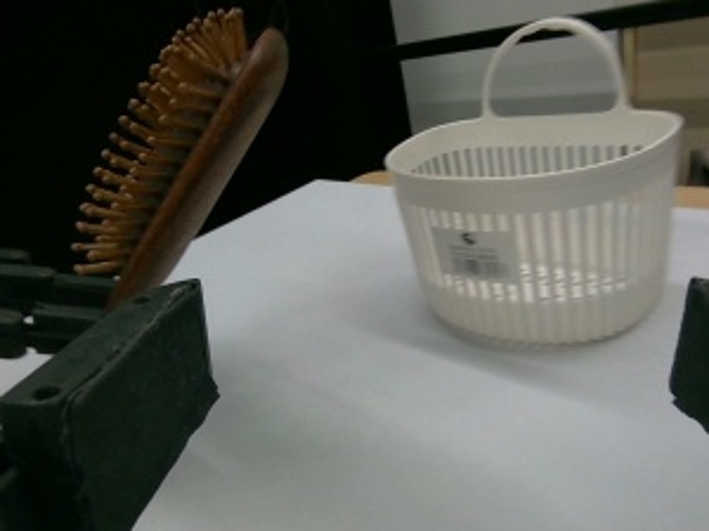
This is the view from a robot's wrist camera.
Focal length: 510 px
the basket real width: 16.5 cm
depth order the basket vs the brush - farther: the basket
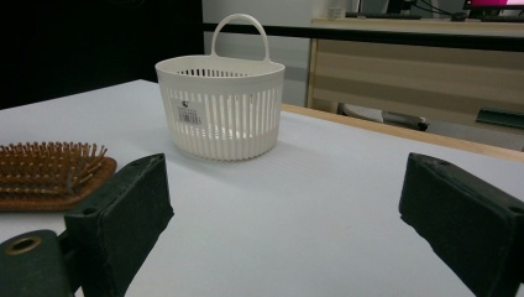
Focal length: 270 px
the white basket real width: 14.4 cm
